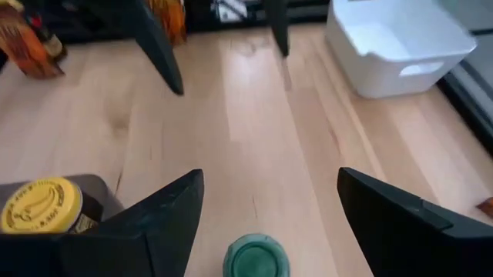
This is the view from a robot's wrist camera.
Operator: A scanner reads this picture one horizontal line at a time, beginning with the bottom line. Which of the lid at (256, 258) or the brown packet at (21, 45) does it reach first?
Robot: The lid.
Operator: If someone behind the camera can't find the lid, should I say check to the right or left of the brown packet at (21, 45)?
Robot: Right.
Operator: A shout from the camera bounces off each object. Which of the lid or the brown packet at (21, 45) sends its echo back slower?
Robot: The brown packet.
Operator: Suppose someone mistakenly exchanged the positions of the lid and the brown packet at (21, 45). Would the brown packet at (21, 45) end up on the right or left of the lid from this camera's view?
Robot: Right.
